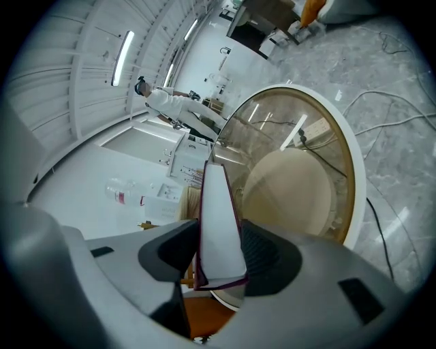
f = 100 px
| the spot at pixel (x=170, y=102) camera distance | 1.4 meters |
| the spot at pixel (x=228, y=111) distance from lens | 2.5 meters |
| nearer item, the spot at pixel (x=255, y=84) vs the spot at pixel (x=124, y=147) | the spot at pixel (x=255, y=84) |
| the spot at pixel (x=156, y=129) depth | 3.2 meters |
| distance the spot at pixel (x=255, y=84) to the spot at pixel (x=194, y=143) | 1.6 meters |
